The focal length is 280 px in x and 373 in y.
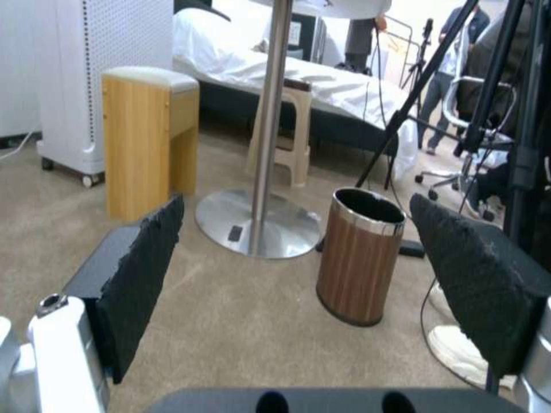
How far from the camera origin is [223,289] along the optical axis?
872 mm

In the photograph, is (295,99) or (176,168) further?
(295,99)

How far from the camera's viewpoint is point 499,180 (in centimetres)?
185.2

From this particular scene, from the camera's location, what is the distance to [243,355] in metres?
0.695

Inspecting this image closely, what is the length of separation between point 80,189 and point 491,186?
2.405 m

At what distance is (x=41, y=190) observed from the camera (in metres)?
1.154

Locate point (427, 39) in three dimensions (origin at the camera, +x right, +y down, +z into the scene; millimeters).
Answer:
(1955, -1597, 3580)

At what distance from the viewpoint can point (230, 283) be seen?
903mm

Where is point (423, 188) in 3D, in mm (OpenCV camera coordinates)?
(1183, -96, 2231)

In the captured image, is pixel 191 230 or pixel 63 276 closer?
pixel 63 276

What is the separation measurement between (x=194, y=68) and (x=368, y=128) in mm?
1396

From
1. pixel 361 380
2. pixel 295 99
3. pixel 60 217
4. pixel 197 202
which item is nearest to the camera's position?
pixel 361 380

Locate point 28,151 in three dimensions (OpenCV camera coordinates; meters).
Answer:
(-1.302, -0.210, 1.462)

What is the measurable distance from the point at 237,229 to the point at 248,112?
1.237 meters

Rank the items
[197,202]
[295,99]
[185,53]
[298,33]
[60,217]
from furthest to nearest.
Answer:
[298,33], [185,53], [295,99], [197,202], [60,217]

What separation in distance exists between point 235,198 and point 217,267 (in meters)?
0.490

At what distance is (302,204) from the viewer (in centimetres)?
154.5

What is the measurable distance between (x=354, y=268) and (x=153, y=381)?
0.556m

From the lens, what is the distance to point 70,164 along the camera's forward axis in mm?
1244

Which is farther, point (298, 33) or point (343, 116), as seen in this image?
point (298, 33)

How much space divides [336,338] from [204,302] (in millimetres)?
388

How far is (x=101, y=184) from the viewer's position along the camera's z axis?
1.295 m

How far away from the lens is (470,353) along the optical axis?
2.504ft
